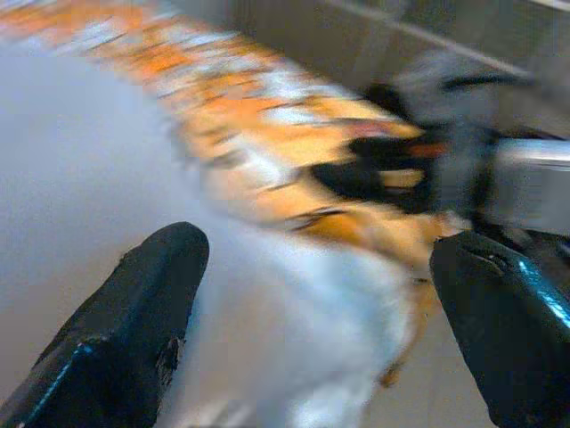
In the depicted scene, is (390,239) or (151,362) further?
(390,239)

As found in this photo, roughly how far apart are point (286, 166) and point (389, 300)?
0.722ft

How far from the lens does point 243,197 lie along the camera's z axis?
1.328 ft

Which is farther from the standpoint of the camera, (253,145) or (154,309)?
(253,145)

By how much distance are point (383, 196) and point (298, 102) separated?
0.612m

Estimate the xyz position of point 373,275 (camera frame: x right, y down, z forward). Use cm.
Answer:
(10.2, 7.4, 43.9)

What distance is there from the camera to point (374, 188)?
9.57 inches

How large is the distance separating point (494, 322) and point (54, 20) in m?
1.017

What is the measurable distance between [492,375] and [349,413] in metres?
0.311

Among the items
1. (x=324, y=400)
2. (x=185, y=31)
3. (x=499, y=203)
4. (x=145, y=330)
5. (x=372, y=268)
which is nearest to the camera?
(x=145, y=330)

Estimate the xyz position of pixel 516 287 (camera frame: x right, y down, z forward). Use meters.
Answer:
(0.043, 0.014, 0.068)

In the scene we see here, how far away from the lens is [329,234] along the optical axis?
0.430 meters

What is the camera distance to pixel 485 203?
22.5 centimetres

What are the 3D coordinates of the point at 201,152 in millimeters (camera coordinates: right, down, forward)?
(-107, -75, 443)

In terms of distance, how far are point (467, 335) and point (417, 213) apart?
0.558 ft

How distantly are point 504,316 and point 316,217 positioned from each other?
35.8 cm

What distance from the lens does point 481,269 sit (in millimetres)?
78

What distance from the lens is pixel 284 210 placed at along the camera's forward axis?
414 mm

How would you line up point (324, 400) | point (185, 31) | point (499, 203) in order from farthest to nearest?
1. point (185, 31)
2. point (324, 400)
3. point (499, 203)

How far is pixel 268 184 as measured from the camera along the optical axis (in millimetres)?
447

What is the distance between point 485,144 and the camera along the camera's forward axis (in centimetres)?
22.1

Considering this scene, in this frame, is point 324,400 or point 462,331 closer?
point 462,331

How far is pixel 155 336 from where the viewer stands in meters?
0.069
